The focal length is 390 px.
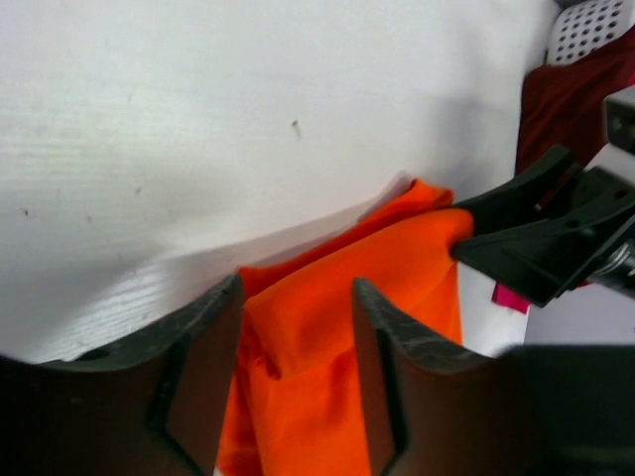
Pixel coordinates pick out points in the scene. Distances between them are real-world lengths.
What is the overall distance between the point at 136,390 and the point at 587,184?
34.0 centimetres

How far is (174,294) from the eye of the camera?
169 millimetres

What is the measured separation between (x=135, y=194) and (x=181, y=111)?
1.50 inches

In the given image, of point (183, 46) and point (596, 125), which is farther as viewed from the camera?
point (596, 125)

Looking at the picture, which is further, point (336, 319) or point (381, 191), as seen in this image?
point (381, 191)

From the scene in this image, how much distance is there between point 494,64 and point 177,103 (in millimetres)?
344

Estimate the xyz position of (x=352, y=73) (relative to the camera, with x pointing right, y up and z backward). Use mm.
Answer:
(25, 98, -226)

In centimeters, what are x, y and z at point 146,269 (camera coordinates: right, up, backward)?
(-6.7, -1.1, -15.8)

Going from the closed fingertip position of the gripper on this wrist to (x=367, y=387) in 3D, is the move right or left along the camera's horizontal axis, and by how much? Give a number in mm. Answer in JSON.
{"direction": "right", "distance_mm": 21}

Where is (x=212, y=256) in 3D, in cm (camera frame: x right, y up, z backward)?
(-4.5, -0.7, -18.0)

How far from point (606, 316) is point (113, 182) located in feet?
2.630

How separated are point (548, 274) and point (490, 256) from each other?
0.144 ft

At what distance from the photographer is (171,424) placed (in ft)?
0.248

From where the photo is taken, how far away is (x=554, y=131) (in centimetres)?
45.0

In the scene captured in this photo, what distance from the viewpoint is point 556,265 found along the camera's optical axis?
280 millimetres

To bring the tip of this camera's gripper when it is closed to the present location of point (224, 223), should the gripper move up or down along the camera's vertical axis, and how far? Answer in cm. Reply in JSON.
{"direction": "up", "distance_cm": 2.5}

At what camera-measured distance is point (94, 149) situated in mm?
135

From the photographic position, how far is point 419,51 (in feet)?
0.895

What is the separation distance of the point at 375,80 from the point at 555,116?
0.318 m

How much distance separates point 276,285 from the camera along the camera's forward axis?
0.579ft

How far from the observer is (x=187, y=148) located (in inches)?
6.32

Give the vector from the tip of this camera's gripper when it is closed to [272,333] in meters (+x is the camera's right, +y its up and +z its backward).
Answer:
(-0.010, -0.021, -0.012)

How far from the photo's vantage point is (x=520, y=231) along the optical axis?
0.271 m

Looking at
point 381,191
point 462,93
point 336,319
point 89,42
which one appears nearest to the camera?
point 89,42

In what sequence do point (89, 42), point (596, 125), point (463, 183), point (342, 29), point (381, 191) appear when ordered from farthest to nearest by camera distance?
point (596, 125) → point (463, 183) → point (381, 191) → point (342, 29) → point (89, 42)

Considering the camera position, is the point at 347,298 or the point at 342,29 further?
the point at 342,29

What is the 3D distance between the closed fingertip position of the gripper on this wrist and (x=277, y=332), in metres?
0.026
